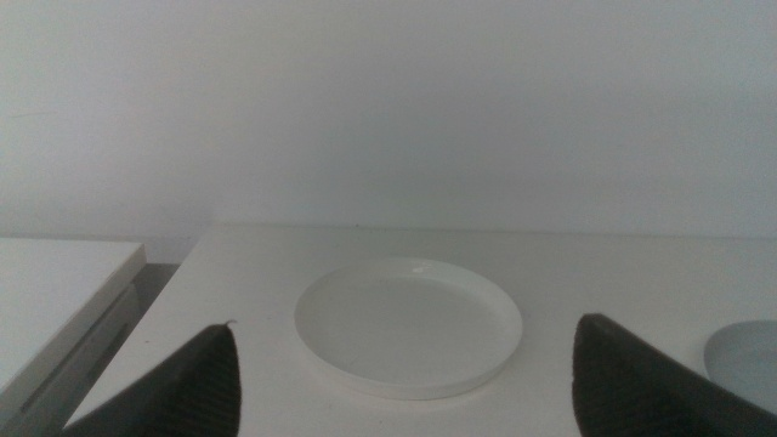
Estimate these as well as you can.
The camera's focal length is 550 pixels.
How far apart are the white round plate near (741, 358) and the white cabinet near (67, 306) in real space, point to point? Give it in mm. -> 578 mm
